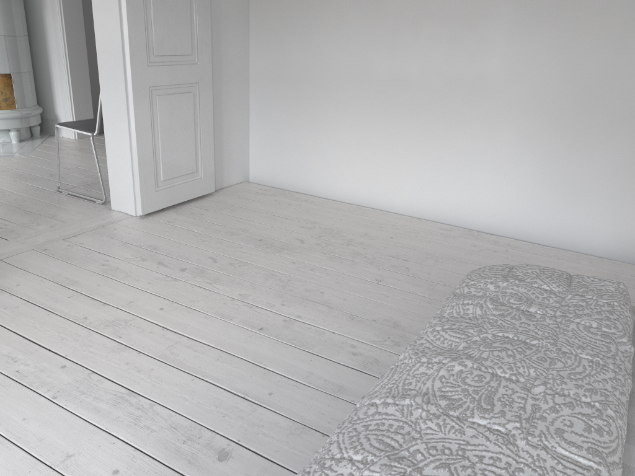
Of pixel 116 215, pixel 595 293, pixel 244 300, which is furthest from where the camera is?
pixel 116 215

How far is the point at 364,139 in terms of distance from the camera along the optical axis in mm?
3678

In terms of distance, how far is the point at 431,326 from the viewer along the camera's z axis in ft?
3.73

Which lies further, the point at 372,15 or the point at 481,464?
the point at 372,15

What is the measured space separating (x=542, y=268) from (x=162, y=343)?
4.54 feet

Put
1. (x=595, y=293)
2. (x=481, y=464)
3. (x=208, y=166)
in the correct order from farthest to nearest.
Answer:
(x=208, y=166)
(x=595, y=293)
(x=481, y=464)

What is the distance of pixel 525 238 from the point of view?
3316 mm

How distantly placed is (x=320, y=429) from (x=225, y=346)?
1.86ft

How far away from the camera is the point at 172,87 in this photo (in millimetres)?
3316

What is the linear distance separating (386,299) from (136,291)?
3.66 ft

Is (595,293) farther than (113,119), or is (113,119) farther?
(113,119)

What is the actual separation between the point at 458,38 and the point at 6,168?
349cm

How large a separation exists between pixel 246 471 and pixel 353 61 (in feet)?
9.04

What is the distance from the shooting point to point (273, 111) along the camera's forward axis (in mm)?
3996

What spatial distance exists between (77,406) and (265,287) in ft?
3.31

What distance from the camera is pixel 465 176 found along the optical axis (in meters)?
3.40

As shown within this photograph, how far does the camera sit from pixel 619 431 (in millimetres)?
823

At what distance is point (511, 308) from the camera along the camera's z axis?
1.16 m

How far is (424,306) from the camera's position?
2429mm

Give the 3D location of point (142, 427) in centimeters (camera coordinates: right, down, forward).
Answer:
(-52, 57, 163)

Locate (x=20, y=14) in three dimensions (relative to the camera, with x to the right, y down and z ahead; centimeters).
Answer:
(-266, -199, 493)

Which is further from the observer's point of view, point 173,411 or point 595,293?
point 173,411

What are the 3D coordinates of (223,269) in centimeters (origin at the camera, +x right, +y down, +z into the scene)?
(-46, 17, 270)
